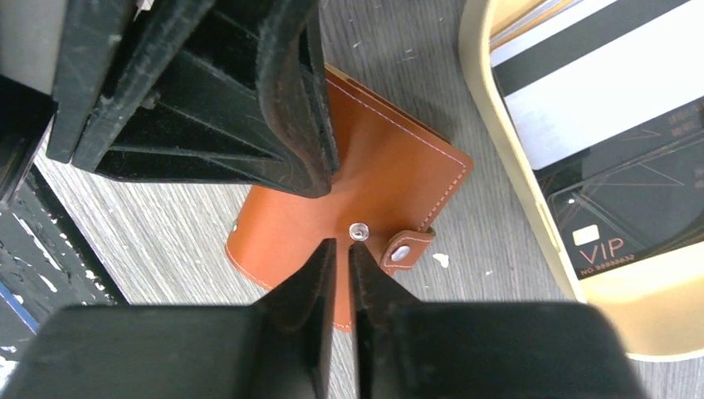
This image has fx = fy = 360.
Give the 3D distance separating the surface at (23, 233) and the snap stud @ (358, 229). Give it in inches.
7.6 in

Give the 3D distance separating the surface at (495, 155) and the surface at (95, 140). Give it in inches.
6.1 in

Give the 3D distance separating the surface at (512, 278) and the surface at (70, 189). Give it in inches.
9.5 in

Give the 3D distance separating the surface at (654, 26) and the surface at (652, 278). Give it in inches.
4.8 in

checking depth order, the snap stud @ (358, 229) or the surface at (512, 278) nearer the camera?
the snap stud @ (358, 229)

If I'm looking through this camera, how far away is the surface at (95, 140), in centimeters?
7.5 cm

